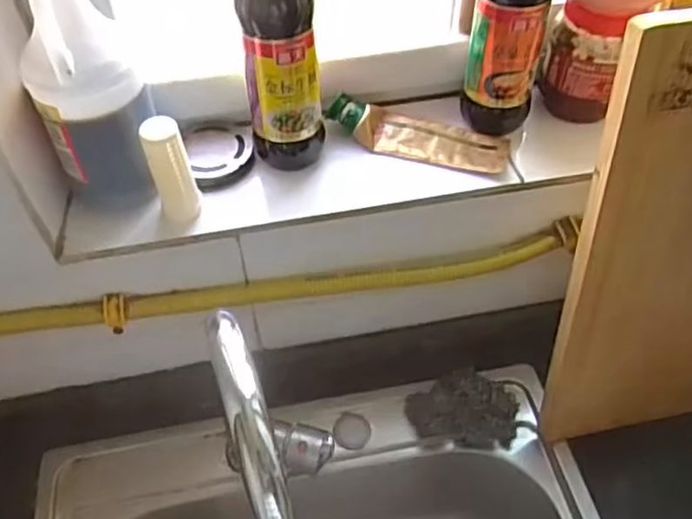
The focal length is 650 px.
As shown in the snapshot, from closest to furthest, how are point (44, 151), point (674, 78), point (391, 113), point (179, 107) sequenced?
point (674, 78) < point (44, 151) < point (179, 107) < point (391, 113)

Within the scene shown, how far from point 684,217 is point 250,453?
15.19 inches

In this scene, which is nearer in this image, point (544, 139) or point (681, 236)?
point (681, 236)

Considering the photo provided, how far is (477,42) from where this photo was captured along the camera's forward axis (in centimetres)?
56.3

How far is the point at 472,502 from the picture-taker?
800 millimetres

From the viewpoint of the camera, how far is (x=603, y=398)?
2.160 ft

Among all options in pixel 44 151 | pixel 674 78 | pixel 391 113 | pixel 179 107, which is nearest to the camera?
pixel 674 78

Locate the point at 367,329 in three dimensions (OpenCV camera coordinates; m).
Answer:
(0.024, 0.079, 0.736)

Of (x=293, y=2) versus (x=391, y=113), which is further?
(x=391, y=113)

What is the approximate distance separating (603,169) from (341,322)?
33.7 cm

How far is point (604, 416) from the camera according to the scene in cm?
68.6

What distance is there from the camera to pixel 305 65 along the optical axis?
51.6cm

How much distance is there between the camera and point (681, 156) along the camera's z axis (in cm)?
48.3

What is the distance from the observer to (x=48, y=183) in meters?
0.536

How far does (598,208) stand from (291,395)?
14.78 inches

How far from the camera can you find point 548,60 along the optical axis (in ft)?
1.981

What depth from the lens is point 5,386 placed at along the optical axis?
2.117ft

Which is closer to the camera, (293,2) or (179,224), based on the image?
(293,2)

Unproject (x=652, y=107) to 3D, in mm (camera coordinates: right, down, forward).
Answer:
(212, -105, 453)

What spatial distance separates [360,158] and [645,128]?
0.240m

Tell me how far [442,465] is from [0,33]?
0.673 meters

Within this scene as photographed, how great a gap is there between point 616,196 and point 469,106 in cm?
18.3

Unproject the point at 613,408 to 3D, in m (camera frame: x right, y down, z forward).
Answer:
(0.277, 0.154, 0.679)
